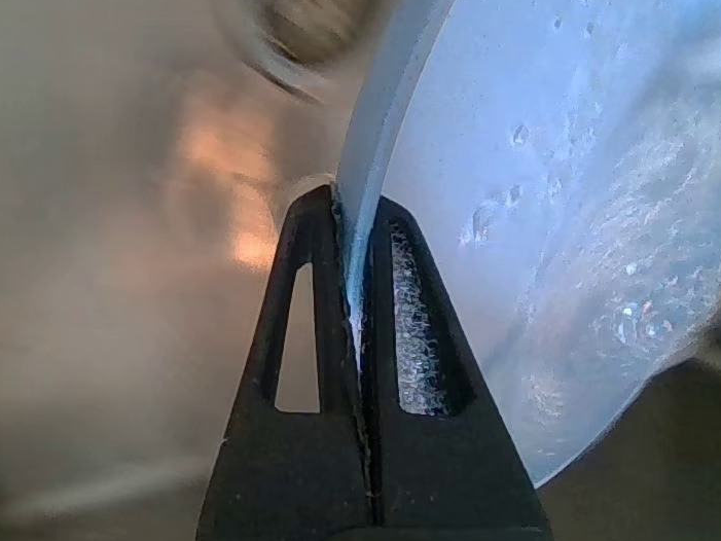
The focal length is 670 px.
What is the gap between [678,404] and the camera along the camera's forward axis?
440 mm

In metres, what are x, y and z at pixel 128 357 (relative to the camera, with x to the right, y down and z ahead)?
(-0.143, 0.053, 0.400)

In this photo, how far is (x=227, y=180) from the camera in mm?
412

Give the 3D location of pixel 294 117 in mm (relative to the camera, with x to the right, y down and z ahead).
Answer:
(-43, -98, 424)

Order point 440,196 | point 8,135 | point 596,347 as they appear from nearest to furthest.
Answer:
point 440,196, point 596,347, point 8,135

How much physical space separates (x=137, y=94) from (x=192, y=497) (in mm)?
245

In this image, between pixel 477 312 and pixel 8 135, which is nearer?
pixel 477 312

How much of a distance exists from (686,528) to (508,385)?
0.703 feet

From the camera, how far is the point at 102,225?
38.2 cm

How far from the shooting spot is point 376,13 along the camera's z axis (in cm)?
43.4

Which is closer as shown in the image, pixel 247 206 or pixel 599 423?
pixel 599 423

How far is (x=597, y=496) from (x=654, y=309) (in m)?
0.180

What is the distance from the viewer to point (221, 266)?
0.418 meters

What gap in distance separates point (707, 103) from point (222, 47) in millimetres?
273

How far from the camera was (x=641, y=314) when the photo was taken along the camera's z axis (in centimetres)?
22.3

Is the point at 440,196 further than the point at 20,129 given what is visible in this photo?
No

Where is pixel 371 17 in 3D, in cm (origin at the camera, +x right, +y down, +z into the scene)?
(0.7, -16.5, 43.3)

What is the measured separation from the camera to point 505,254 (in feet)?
0.610

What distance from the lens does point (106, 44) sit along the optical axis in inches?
14.41

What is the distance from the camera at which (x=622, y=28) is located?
0.628 ft

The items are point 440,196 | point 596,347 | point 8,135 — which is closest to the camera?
point 440,196

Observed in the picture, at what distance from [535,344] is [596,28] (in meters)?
0.088

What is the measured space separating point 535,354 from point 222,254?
26.0 cm
